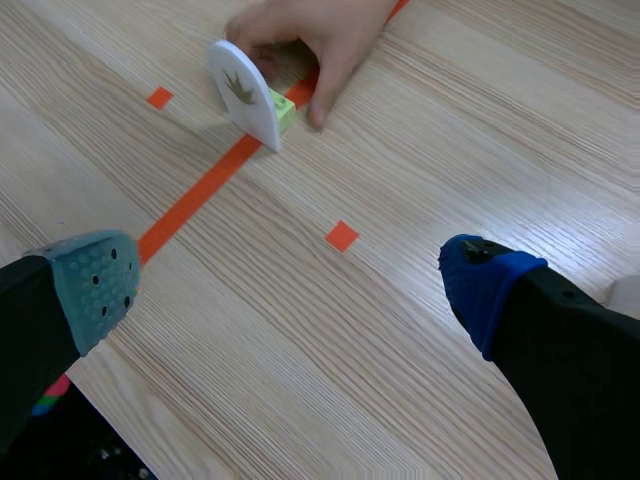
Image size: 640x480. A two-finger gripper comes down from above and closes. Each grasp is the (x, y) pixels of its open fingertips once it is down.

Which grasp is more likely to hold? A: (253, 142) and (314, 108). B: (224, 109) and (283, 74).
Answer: B

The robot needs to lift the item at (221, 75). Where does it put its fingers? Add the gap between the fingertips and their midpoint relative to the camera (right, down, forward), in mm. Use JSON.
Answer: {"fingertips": [[204, 55], [284, 112]], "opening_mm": 83, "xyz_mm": [-61, -114, 286]}

